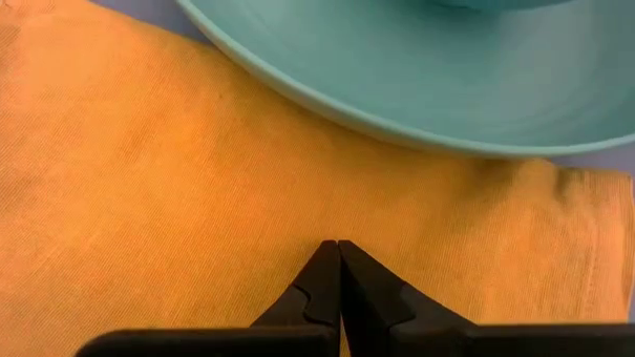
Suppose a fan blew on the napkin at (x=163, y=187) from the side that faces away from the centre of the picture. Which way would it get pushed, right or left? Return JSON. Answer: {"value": "right"}
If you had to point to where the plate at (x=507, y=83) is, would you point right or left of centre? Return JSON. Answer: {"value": "right"}
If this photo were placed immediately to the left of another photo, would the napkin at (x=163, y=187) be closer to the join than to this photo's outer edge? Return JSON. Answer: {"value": "no"}
